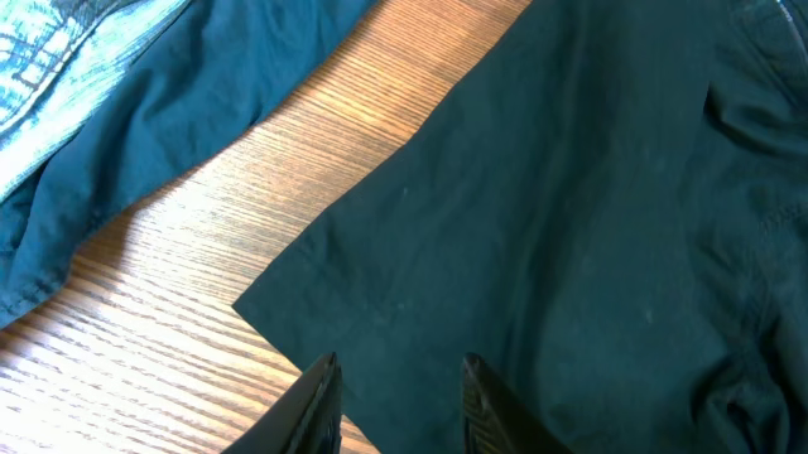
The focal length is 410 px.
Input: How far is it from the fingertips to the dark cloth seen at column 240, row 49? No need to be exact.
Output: Around 19 cm.
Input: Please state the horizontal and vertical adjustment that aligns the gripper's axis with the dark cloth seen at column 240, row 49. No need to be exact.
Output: Left: 9 cm and up: 6 cm.
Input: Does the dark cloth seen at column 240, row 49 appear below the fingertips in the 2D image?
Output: No.
